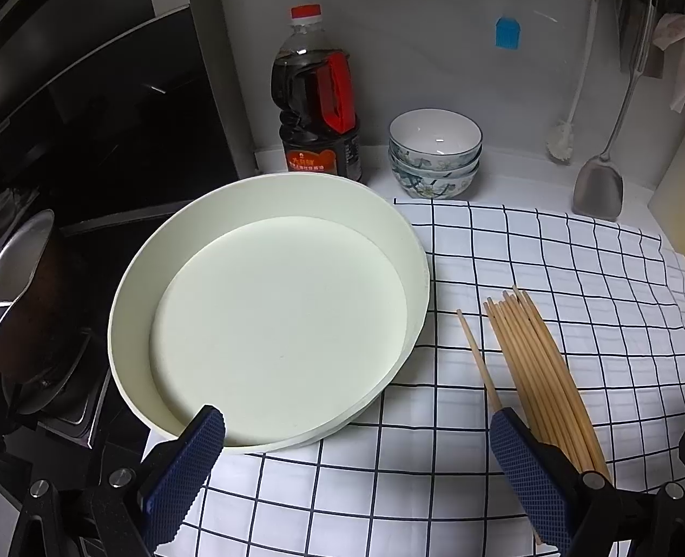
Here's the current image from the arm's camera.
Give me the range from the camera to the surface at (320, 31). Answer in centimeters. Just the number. 29.3
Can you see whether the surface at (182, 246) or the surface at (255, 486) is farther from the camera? surface at (182, 246)
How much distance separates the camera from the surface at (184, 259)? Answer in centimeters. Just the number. 35.5
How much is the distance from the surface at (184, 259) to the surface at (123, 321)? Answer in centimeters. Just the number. 11.1
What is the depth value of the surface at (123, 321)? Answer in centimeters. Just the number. 26.6
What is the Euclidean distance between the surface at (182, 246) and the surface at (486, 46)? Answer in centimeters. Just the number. 45.2
